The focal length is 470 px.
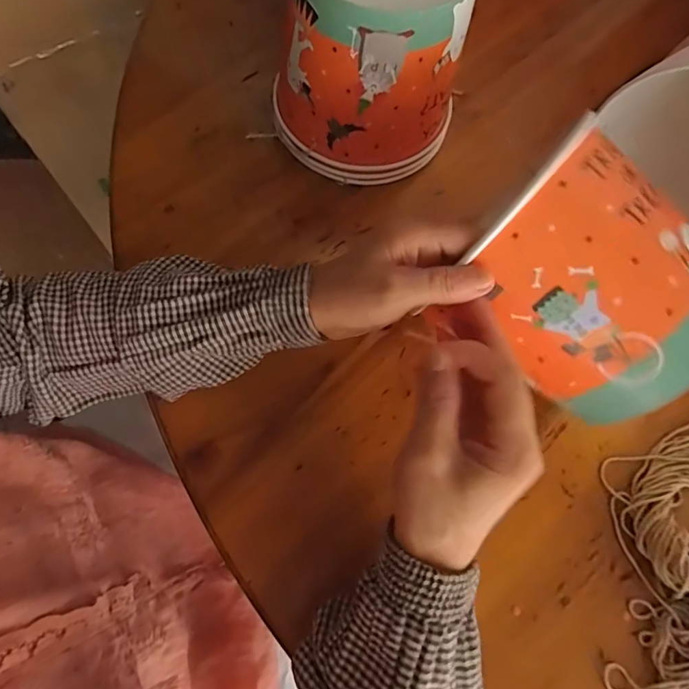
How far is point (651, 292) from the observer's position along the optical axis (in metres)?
0.26

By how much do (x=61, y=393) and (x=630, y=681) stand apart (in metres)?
0.41

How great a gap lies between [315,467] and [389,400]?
0.07 meters

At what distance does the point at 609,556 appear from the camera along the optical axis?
35.3 cm

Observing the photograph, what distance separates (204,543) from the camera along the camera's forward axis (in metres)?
0.49

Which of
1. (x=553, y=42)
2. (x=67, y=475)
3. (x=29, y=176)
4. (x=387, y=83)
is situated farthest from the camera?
(x=29, y=176)

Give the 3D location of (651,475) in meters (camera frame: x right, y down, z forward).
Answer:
(0.219, 0.092, 0.365)

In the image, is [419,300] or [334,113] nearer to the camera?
[419,300]

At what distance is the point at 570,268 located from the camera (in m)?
0.26

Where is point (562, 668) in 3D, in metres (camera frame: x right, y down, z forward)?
(0.137, 0.203, 0.329)

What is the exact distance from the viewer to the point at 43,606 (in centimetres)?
27.5

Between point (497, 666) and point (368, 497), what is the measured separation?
127 millimetres

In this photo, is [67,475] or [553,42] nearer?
[67,475]

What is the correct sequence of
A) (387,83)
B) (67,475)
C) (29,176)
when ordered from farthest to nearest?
(29,176) → (67,475) → (387,83)

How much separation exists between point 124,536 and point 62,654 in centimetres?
16.0

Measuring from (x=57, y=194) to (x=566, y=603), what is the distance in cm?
142.2

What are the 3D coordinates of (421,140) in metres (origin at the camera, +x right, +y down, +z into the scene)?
(0.065, -0.177, 0.399)

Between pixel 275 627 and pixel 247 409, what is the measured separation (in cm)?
14.1

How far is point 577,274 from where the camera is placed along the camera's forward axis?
26.0 cm

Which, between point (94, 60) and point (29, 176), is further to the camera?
point (29, 176)

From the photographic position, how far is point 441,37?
1.018 ft

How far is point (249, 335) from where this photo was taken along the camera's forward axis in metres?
0.29

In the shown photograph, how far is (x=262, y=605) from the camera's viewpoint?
32.3 cm
